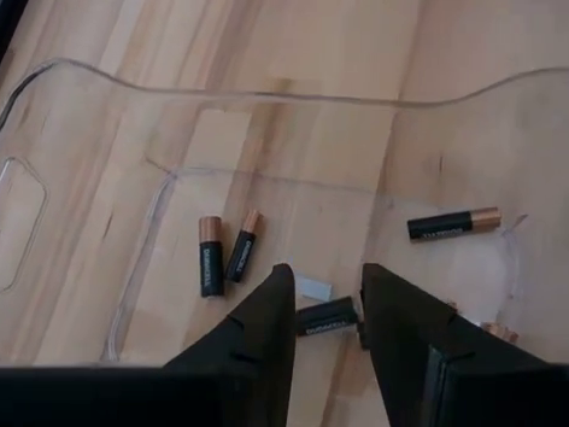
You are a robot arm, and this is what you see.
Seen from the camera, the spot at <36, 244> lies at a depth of 30.3 centimetres.
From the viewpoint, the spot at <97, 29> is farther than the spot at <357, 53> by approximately 9.5 centimetres.
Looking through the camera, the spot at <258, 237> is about 24.1 centimetres away.
